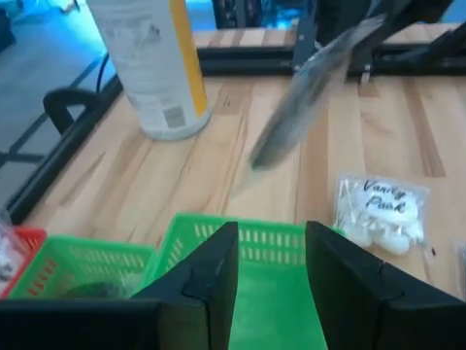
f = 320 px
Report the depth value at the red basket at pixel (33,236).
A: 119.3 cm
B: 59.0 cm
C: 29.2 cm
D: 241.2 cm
C

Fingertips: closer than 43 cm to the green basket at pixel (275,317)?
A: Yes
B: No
A

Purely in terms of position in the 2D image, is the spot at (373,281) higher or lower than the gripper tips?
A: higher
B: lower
B

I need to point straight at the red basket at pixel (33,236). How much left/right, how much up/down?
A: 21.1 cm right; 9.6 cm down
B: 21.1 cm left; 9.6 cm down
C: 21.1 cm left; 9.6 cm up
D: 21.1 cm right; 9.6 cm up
B

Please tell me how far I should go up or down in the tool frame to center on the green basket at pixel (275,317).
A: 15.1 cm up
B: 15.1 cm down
B

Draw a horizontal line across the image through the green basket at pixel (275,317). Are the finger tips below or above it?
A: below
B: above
B

